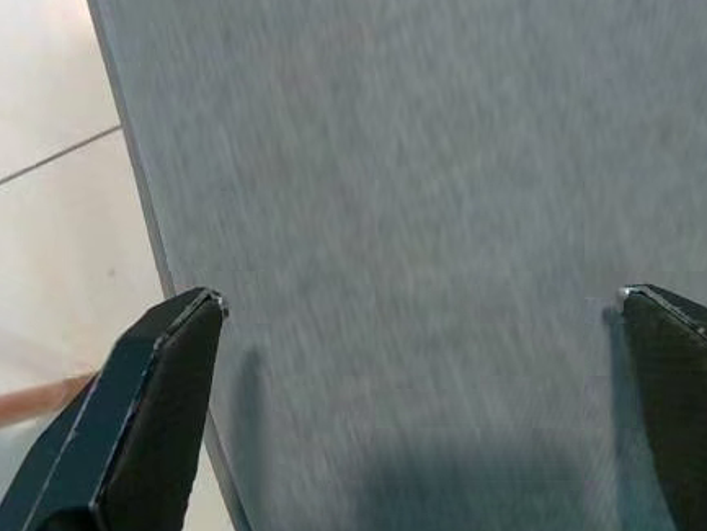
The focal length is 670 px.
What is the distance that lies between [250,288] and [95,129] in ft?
1.782

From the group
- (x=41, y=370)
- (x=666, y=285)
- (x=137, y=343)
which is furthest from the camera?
(x=41, y=370)

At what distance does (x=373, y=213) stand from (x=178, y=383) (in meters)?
0.058

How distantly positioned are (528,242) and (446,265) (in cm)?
1.6

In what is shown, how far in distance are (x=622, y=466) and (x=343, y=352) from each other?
2.24 inches

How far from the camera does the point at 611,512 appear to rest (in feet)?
0.400

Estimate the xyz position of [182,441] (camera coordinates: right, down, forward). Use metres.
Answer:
(-0.023, 0.024, 0.091)

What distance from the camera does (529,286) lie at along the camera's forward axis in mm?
125

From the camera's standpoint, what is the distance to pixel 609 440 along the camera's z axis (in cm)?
12.4

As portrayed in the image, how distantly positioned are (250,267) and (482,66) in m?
0.063

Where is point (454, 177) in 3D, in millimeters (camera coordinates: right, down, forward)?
(20, -18, 132)

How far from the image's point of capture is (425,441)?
12.7 centimetres

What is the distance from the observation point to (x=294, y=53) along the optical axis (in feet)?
0.463

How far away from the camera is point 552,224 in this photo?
0.126 meters

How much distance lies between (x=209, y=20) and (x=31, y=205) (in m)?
0.552

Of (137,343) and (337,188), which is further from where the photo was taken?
(337,188)

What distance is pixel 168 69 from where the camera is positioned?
0.487 feet

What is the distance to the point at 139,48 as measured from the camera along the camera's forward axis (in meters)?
0.152

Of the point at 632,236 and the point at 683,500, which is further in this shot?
the point at 632,236

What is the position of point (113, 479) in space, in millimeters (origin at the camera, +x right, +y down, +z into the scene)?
(-25, 22, 71)

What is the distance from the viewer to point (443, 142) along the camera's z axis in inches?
5.23

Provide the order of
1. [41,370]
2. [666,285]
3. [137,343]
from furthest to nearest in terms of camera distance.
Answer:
1. [41,370]
2. [666,285]
3. [137,343]

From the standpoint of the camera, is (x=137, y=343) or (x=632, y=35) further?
(x=632, y=35)
